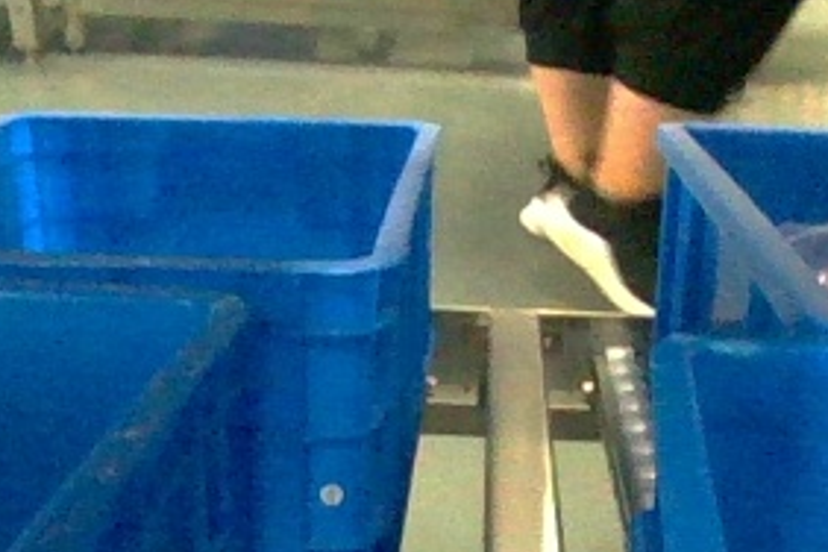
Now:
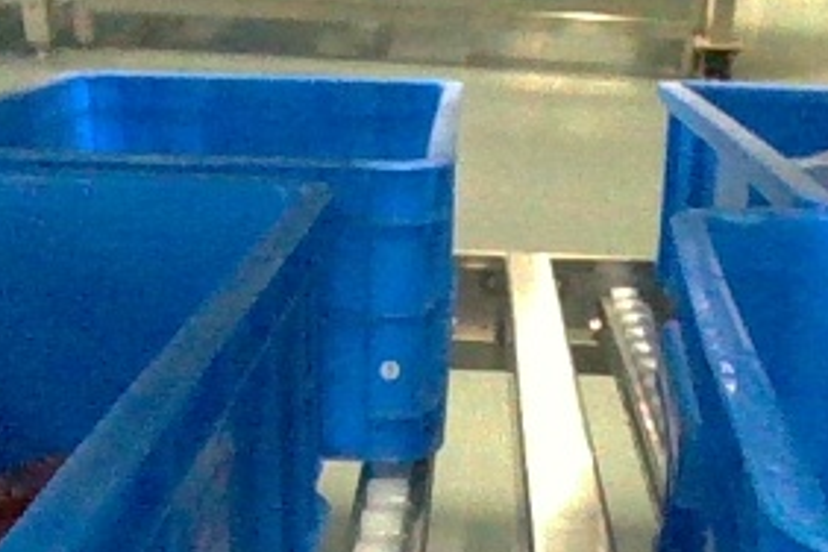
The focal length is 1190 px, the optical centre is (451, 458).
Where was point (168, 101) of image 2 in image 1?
[119, 145]
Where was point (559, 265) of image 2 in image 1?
[548, 322]
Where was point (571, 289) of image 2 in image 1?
[561, 345]
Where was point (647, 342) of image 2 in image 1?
[639, 420]
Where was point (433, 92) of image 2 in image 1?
[407, 137]
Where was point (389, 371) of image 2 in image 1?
[330, 496]
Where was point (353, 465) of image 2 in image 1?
out of view
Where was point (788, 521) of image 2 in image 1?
out of view
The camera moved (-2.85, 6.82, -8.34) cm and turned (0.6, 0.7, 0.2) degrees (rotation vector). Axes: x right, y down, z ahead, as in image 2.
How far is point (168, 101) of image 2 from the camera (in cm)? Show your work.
Same point in image 1: (119, 145)
Lens distortion: small
Without the rotation = (119, 145) rotated by (-0.6, -0.7, -0.2) degrees = (103, 158)
Shift in x = 103 - 168 = -65 px
Pixels from centre = 103 - 451 = -348 px
Depth = (focal length · move right - pixels from centre · move ahead) / shift = (1190 · (-2.85) - (-348) · (-8.34)) / (-65) = (-3391.5 - 2902.32) / (-65) = -6293.82 / (-65) = 96.8 cm
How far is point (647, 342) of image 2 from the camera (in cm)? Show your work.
Same point in image 1: (639, 420)
Lens distortion: small
Without the rotation = (639, 420) rotated by (-0.6, -0.7, -0.2) degrees = (624, 432)
Shift in y = 432 - 342 = 90 px
Pixels from centre = 432 - 458 = -26 px
Depth = (focal length · move down - pixels from centre · move ahead) / shift = (1190 · 6.82 - (-26) · (-8.34)) / 90 = (8115.8 - 216.84) / 90 = 7898.96 / 90 = 87.8 cm
